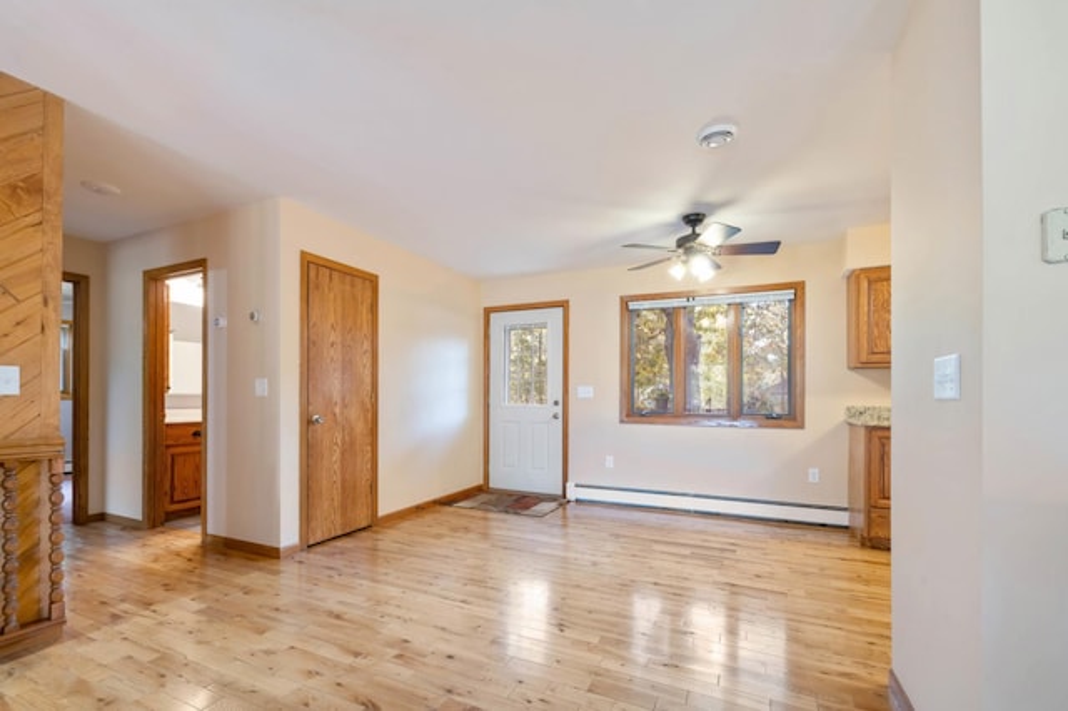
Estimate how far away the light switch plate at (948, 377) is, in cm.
131.7
